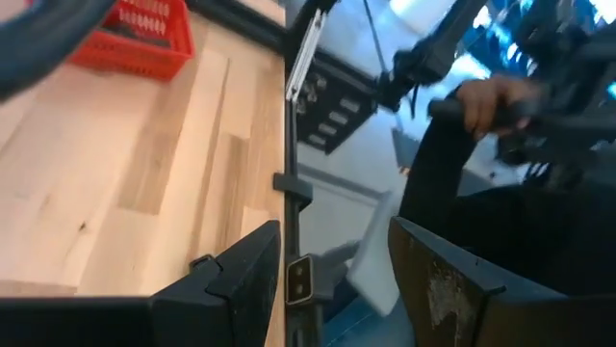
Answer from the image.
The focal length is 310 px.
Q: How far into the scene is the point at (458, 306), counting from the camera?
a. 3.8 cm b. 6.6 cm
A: b
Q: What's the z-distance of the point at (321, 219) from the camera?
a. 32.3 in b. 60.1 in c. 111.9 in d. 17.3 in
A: b
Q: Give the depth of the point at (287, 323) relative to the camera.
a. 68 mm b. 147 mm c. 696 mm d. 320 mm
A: d
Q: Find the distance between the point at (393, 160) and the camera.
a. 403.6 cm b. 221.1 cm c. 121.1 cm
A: b
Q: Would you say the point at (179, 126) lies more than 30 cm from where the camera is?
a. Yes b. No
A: a
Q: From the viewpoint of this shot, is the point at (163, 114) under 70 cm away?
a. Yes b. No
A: a
